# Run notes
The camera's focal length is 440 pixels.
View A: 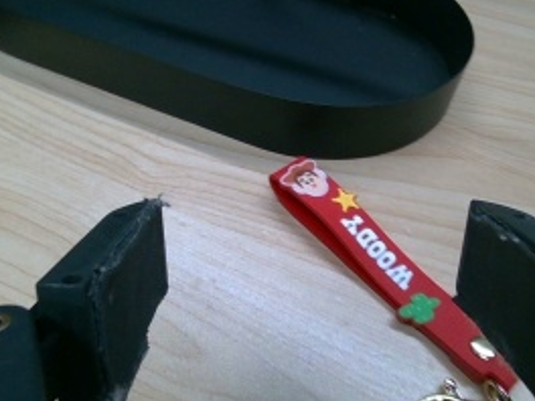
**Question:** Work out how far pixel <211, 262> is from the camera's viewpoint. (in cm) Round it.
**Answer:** 16 cm

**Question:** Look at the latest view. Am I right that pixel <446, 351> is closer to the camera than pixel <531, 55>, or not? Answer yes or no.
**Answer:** yes

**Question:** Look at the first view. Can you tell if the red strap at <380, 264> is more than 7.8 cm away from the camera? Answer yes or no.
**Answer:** yes

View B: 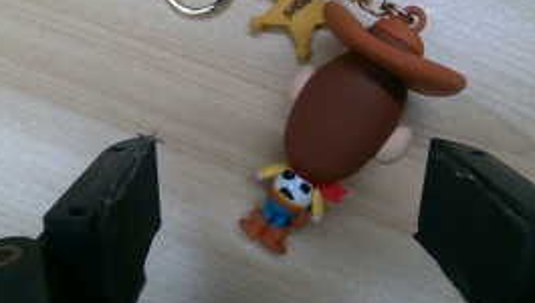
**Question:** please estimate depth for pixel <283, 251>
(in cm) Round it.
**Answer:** 13 cm

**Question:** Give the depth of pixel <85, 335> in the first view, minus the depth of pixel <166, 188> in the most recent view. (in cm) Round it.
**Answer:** -7 cm

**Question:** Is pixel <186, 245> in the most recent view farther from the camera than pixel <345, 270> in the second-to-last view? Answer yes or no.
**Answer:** no

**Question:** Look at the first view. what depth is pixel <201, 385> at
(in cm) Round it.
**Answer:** 13 cm

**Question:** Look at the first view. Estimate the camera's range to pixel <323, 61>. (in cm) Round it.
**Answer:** 25 cm

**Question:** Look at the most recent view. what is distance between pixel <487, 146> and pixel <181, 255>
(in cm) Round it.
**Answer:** 10 cm

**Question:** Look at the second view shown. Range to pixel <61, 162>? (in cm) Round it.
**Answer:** 13 cm

